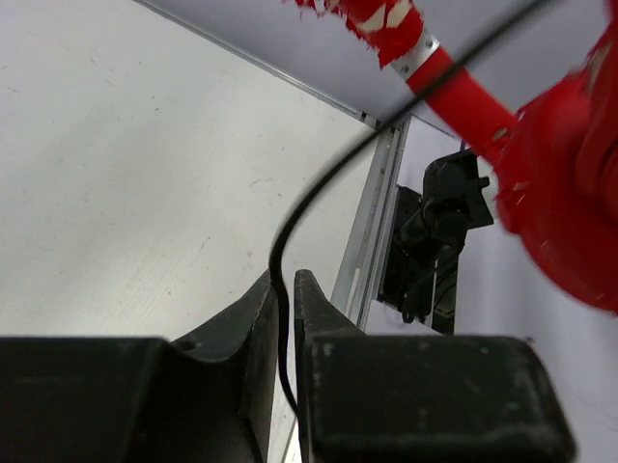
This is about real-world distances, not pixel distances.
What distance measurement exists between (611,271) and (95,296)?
1.229 ft

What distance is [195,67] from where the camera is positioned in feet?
1.85

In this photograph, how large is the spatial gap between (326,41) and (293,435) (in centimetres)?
57.8

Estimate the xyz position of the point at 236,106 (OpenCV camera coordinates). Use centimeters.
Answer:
(-9.6, -18.7, 55.1)

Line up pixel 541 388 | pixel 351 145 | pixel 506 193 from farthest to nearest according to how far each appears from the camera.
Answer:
1. pixel 351 145
2. pixel 506 193
3. pixel 541 388

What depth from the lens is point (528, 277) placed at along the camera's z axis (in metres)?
0.59

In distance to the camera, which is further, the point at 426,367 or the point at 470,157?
the point at 470,157

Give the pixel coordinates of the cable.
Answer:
[323,178]

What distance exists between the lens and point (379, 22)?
6.88 inches

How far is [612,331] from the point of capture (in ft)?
1.96

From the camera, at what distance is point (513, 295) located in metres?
0.56

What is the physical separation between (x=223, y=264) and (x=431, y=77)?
0.29 m

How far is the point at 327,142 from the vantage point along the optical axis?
22.97 inches

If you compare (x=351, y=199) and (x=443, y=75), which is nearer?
(x=443, y=75)

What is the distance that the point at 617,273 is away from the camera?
11.2 cm

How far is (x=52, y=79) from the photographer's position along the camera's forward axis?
46.1 cm

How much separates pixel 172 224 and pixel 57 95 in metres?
0.22

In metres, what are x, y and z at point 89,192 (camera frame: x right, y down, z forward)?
(-0.227, -0.046, 0.402)
